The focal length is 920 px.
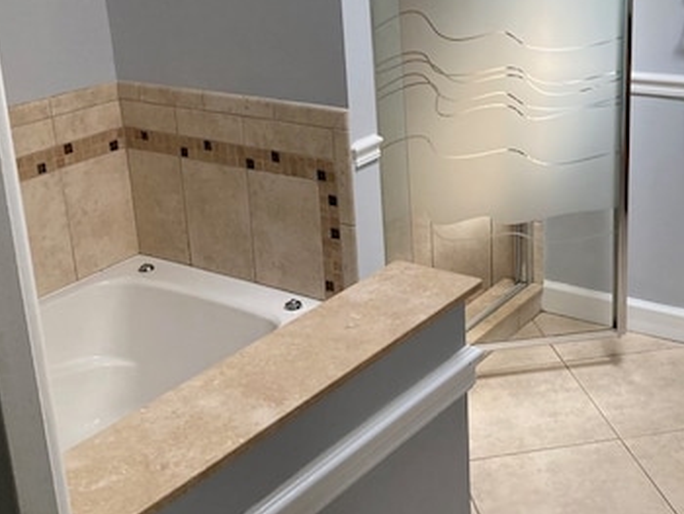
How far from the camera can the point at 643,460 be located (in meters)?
2.40

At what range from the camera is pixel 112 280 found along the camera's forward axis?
8.08 feet

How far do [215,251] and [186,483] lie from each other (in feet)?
5.24

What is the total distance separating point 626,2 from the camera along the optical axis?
2.45 m

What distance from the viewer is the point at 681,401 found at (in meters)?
2.63

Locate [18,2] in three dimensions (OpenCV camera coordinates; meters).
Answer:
(-0.75, -0.60, 2.19)

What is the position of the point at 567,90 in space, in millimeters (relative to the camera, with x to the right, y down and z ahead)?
(643, -472, 2558)

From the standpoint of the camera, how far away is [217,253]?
95.8 inches

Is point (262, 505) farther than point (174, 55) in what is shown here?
No

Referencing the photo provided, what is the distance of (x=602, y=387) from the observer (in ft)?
8.97

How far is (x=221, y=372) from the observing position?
3.42ft

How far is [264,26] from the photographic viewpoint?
2109mm

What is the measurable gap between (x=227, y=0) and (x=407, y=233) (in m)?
0.89

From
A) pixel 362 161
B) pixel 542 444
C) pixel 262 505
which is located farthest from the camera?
pixel 542 444

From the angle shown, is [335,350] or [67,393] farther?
[67,393]

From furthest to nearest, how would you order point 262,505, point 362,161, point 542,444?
point 542,444 → point 362,161 → point 262,505

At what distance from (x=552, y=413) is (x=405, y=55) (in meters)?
1.10

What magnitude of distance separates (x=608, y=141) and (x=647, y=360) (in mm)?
723

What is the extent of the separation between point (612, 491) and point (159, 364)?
1189 mm

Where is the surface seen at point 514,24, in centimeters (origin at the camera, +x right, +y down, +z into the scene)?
(48, -64, 248)

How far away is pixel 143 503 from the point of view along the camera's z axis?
834mm

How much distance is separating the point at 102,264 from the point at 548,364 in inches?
54.0
